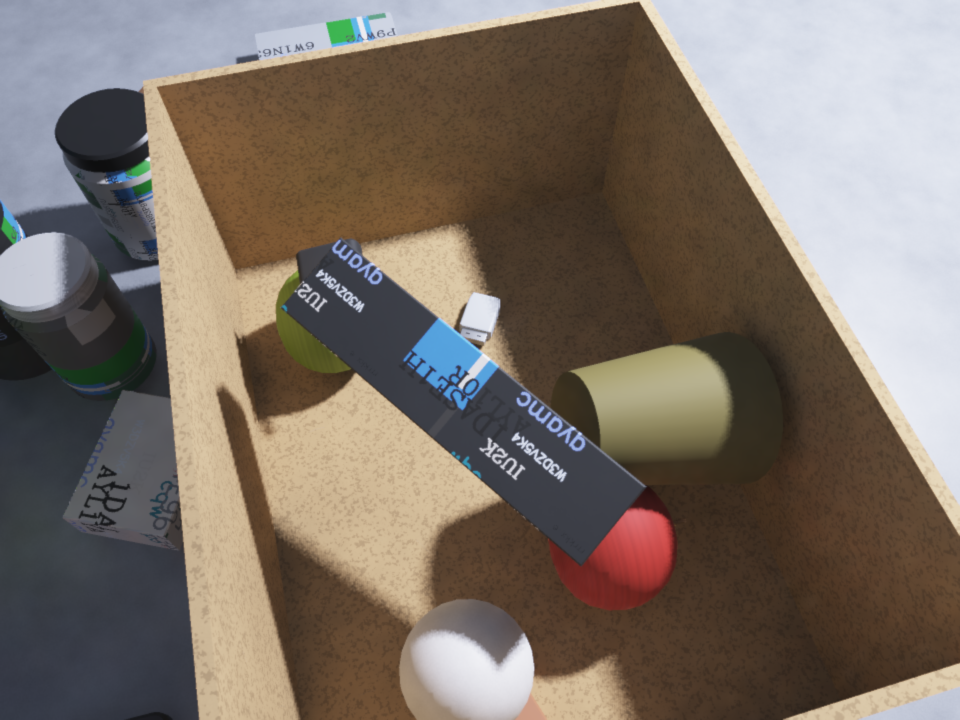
Query: Along the viewing direction, how far away is the box at <464, 402>?
Result: From the look of it, the box at <464, 402> is 36.2 centimeters from the camera.
Query: What's the depth to the jar at <113, 165>?
Result: The distance between the lens and the jar at <113, 165> is 50.7 centimeters.
Query: Which object has the greater depth, the surface at <789, 177> or the ball at <466, 664>?
Result: Between the surface at <789, 177> and the ball at <466, 664>, the object deeper in the scene is the surface at <789, 177>.
Query: Would you say the surface at <519, 596> lies more than 100 centimeters from where the camera is? Return a boolean.
Result: False
Query: need distance the box at <464, 402> to the jar at <113, 165>
Result: The distance of the box at <464, 402> from the jar at <113, 165> is about 30.5 centimeters.
